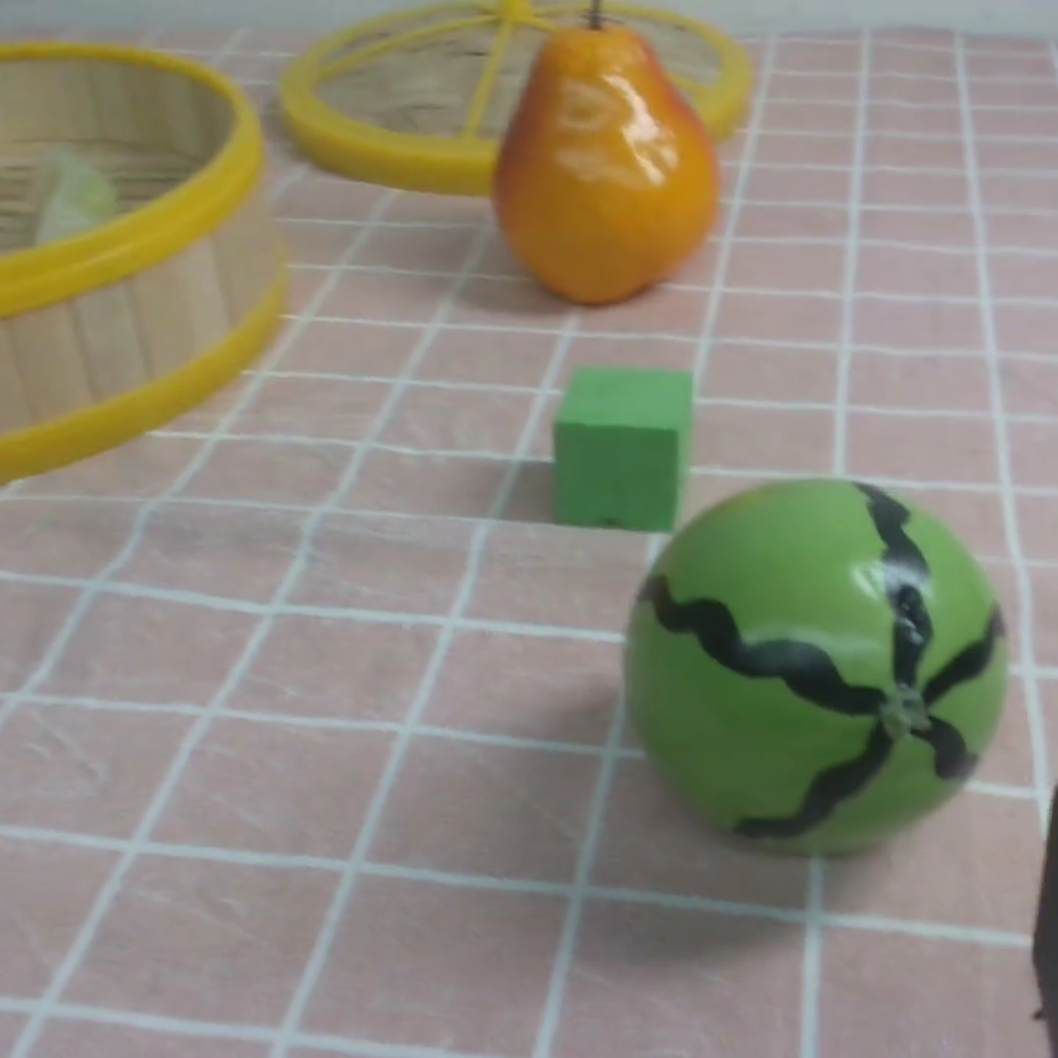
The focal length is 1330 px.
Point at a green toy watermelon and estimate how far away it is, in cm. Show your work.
Location: (814, 685)
Edge pixels: (647, 580), (985, 749)
Apparent size = √((985 − 647)² + (749 − 580)²) = 378 px
Actual size ≈ 7.0 cm
Depth = focal length × actual size / apparent size = 1330 × 7.0 / 378 = 24.6 cm
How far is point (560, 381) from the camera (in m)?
0.436
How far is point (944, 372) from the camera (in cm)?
43.4
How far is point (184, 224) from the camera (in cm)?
40.0
